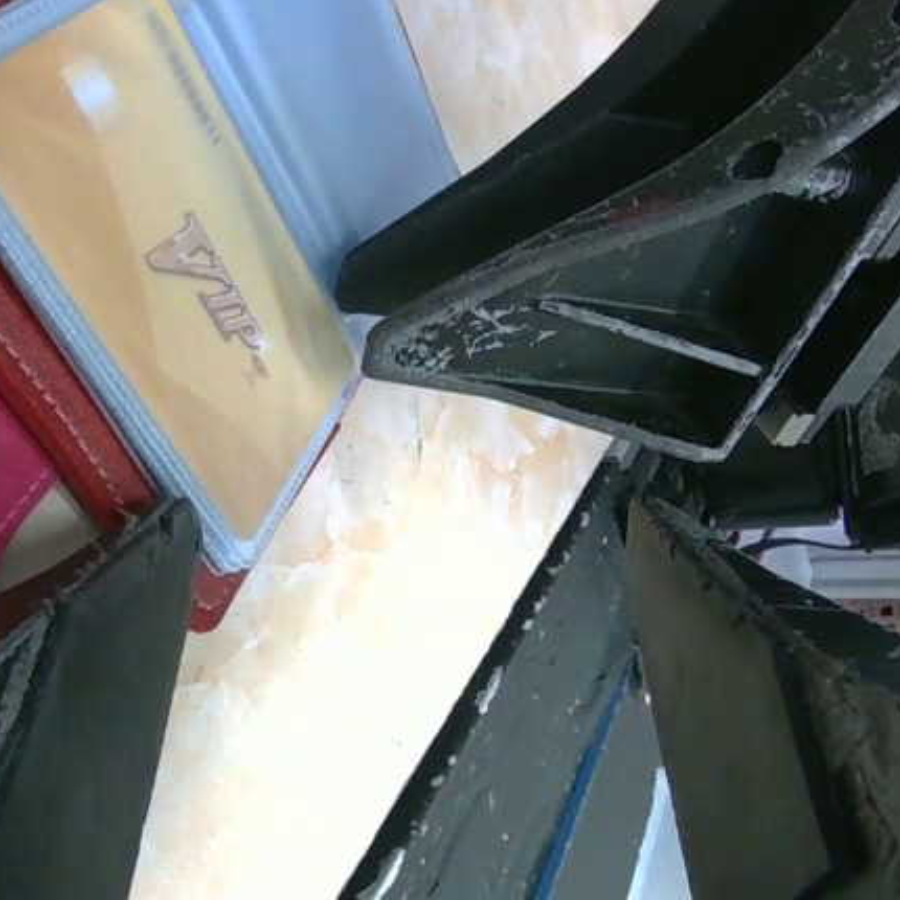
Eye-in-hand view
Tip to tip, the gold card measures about 0.08 m.
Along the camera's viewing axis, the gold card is 0.14 m out.
